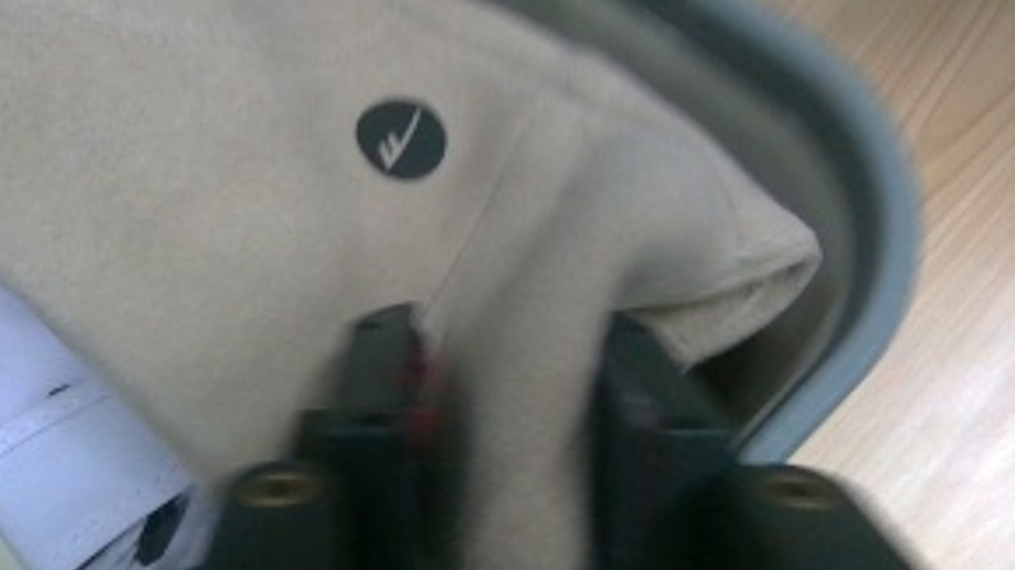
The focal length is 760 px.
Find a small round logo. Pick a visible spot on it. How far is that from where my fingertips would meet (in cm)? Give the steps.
Where the fingertips would meet: at (488, 397), depth ≈ 11.4 cm
Small round logo: at (400, 127), depth ≈ 11.9 cm
Ahead = object depth - fingertip depth = 11.9 - 11.4 = 0.5 cm
Right of the fingertips ≈ -1.3 cm
Down from the fingertips ≈ -4.2 cm
Total distance = sqrt(ahead^2 + right^2 + down^2) = sqrt(0.5^2 + (-1.3)^2 + (-4.2)^2) = 4.4 cm
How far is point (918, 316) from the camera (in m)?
0.182
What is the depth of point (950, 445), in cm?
17.2
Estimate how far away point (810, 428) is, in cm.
9.9
